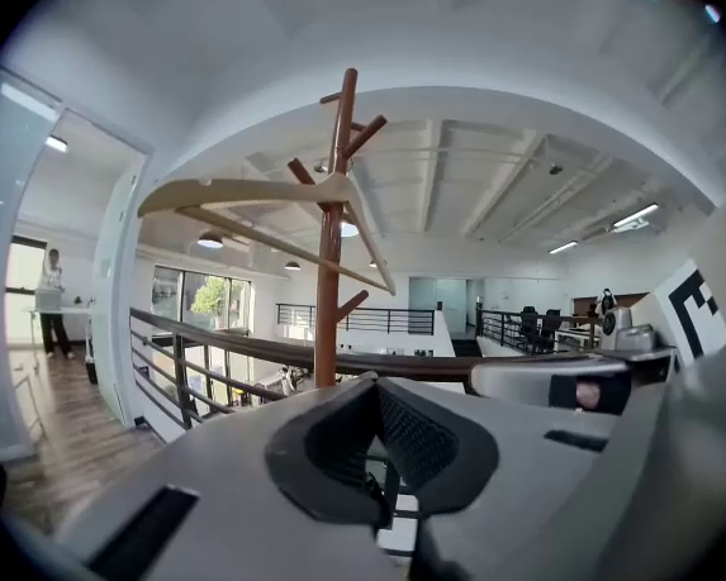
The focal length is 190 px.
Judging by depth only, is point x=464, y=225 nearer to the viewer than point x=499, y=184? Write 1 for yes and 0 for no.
0
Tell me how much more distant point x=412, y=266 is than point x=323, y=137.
Point x=412, y=266 is farther by 3.63 m.
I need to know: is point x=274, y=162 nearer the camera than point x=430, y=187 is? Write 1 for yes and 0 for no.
1
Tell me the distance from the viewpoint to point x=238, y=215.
4.45 m.
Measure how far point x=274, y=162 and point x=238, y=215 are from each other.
Best guess: 2.25 m.
